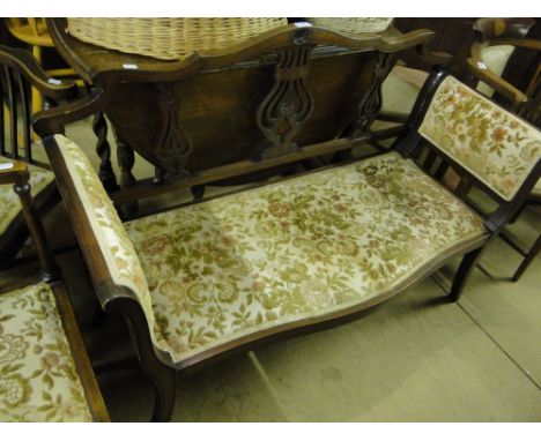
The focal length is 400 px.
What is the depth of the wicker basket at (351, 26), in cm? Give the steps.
Opposite edges: (309, 20), (393, 20)
Physical size ≈ 22.6 cm
Size in the image = 393 - 309 = 84 px
Distance = focal length × physical size / size in the image = 400 × 22.6 / 84 = 107.6 cm
